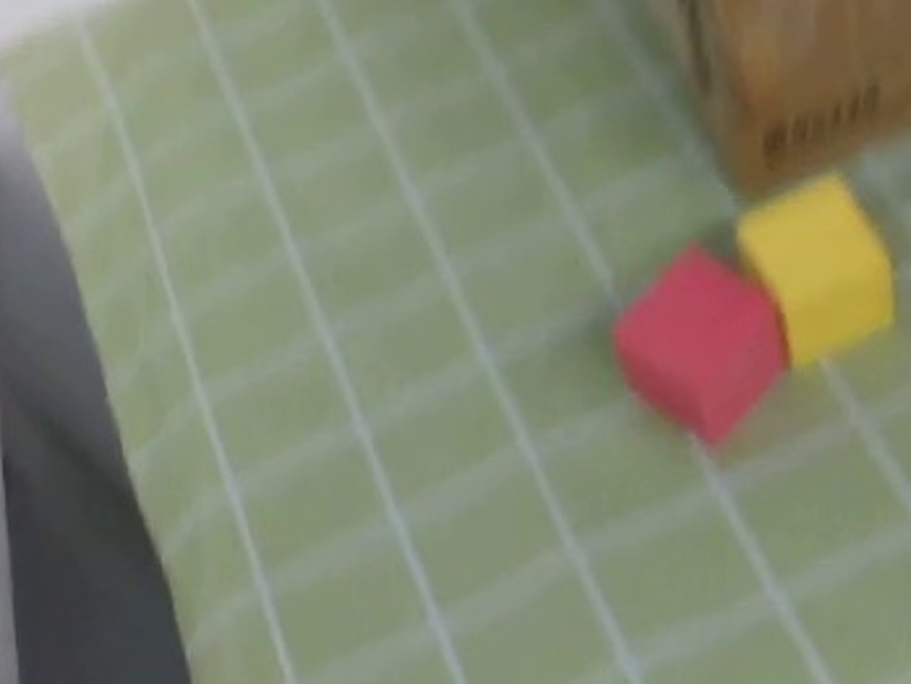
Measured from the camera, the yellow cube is 477 millimeters away.
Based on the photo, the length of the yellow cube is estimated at 50 millimeters.
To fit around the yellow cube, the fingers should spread 35 millimeters.
